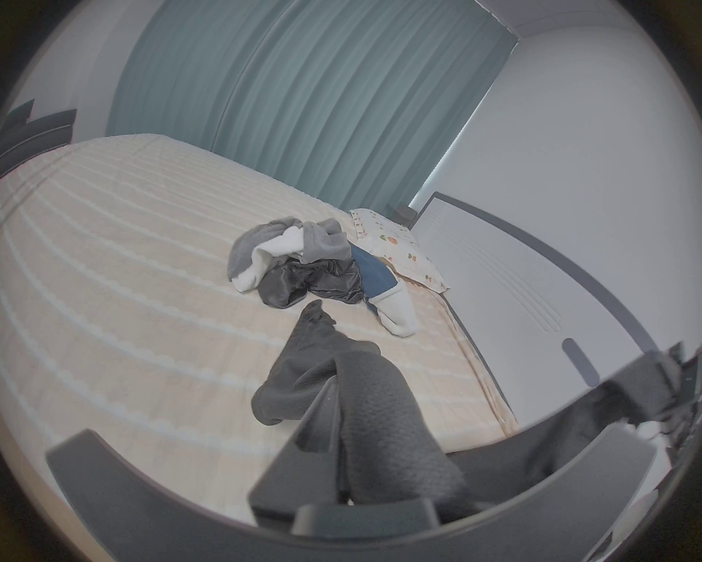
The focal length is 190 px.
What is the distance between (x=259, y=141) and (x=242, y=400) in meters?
1.677

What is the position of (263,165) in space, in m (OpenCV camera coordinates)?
(-0.685, -0.920, 1.291)

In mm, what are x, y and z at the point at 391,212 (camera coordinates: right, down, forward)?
(367, -599, 1590)

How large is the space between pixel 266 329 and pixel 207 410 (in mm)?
150

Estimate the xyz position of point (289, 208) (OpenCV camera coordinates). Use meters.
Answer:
(-0.261, -0.312, 0.768)

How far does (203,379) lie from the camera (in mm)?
179

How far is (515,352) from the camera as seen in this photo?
44.7cm

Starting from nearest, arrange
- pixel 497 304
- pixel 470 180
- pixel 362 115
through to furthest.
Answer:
pixel 497 304 < pixel 470 180 < pixel 362 115

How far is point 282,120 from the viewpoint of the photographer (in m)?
1.112

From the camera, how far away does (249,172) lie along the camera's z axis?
93.3cm

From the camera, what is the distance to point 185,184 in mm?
471

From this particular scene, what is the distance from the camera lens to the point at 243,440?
15.4 cm

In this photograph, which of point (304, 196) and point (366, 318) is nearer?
point (366, 318)

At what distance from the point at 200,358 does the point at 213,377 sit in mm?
31

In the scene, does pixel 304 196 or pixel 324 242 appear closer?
pixel 324 242

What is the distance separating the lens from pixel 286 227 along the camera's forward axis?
394 millimetres

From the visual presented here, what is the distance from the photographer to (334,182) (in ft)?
4.681

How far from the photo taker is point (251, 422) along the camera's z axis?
175 mm

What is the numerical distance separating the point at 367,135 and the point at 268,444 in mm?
1693

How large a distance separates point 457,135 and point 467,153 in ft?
1.235

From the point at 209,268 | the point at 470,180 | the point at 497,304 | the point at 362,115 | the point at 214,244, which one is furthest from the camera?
the point at 362,115

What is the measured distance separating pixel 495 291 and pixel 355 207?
51.29 inches

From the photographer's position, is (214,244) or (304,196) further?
(304,196)
